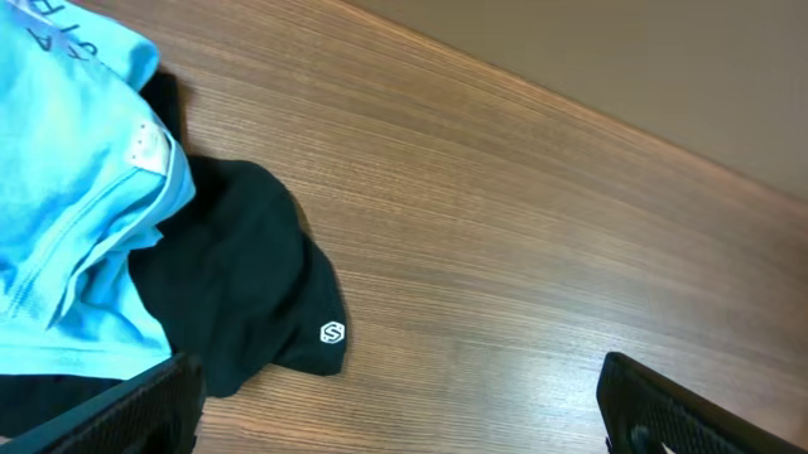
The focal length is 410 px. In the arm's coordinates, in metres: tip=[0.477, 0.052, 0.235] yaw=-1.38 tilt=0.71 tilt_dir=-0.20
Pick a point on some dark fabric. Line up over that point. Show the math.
Dark fabric: at (234, 278)
Going straight down, the gripper lands at: (307, 327)
Offset right in the image ≈ -0.053 m
Offset up in the image ≈ 0.035 m
Image right, in the arm's axes = (cos(yaw), sin(yaw)) = (cos(-1.38), sin(-1.38)) = (0.190, -0.982)
Image up, in the arm's axes = (-sin(yaw), cos(yaw)) = (0.982, 0.190)
Move = offset right × image right + offset up × image up = -0.053 × (0.190, -0.982) + 0.035 × (0.982, 0.190) = (0.024, 0.059) m
Goal = tip + move = (0.477, 0.052) + (0.024, 0.059) = (0.501, 0.111) m
Distance to move = √(0.024² + 0.059²) = 0.064 m
Lined up before moving (within 0.02 m)? 0.064 ≥ 0.02, so no
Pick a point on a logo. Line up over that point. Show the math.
Logo: at (332, 332)
Going straight down, the gripper lands at: (307, 327)
Offset right in the image ≈ 0.019 m
Offset up in the image ≈ -0.004 m
Image right, in the arm's axes = (cos(yaw), sin(yaw)) = (cos(-1.38), sin(-1.38)) = (0.190, -0.982)
Image up, in the arm's axes = (-sin(yaw), cos(yaw)) = (0.982, 0.190)
Move = offset right × image right + offset up × image up = 0.019 × (0.190, -0.982) + (-0.004) × (0.982, 0.190) = (0.000, -0.019) m
Goal = tip + move = (0.477, 0.052) + (0.000, -0.019) = (0.477, 0.033) m
Distance to move = √(0.000² + (-0.019)²) = 0.019 m
Lined up before moving (within 0.02 m)? 0.019 < 0.02, so yes
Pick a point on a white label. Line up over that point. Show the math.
White label: at (147, 155)
Going straight down, the gripper lands at: (307, 327)
Offset right in the image ≈ -0.101 m
Offset up in the image ≈ 0.098 m
Image right, in the arm's axes = (cos(yaw), sin(yaw)) = (cos(-1.38), sin(-1.38)) = (0.190, -0.982)
Image up, in the arm's axes = (-sin(yaw), cos(yaw)) = (0.982, 0.190)
Move = offset right × image right + offset up × image up = -0.101 × (0.190, -0.982) + 0.098 × (0.982, 0.190) = (0.077, 0.118) m
Goal = tip + move = (0.477, 0.052) + (0.077, 0.118) = (0.554, 0.170) m
Distance to move = √(0.077² + 0.118²) = 0.141 m
Lined up before moving (within 0.02 m)? 0.141 ≥ 0.02, so no
